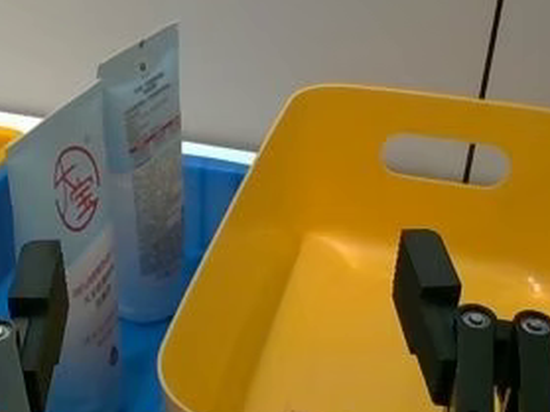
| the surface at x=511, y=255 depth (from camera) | 0.49 m |
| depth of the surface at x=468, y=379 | 0.15 m |
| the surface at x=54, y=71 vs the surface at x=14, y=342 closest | the surface at x=14, y=342 |
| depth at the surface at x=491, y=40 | 0.58 m |
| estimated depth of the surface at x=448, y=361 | 0.16 m |
